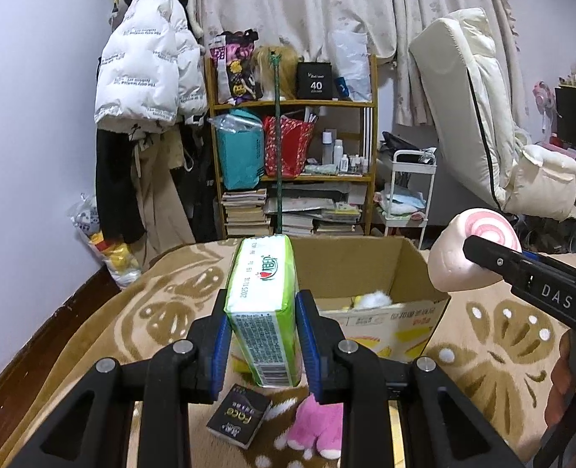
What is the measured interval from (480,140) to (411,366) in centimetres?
91.3

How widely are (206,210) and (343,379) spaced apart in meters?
1.174

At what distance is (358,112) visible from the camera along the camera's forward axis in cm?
117.3

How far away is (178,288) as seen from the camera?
43.7 centimetres

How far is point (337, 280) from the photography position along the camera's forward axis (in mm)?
386

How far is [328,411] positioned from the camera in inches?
7.92

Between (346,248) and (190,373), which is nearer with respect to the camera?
(190,373)

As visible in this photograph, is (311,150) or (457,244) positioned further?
(311,150)

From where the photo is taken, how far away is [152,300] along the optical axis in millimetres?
408

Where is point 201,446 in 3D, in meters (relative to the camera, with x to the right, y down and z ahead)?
(-0.082, 0.220, 0.190)

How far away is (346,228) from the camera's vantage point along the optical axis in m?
1.211

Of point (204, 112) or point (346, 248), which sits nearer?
point (346, 248)

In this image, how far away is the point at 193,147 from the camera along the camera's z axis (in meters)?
1.123

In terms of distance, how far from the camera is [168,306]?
1.290 feet

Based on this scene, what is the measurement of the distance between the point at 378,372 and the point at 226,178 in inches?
41.68

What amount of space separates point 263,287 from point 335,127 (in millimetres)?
1279

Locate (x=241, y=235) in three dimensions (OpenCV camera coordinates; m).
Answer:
(-0.214, 0.007, 1.188)

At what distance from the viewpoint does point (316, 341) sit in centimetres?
8.1

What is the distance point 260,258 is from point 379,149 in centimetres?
104.6

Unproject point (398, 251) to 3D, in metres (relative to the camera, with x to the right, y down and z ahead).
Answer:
(0.167, 0.026, 0.367)

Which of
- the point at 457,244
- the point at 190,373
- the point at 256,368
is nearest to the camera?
the point at 190,373

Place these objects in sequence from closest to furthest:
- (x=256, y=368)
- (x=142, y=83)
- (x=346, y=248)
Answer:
(x=256, y=368) → (x=346, y=248) → (x=142, y=83)

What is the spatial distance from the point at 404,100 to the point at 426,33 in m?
0.397
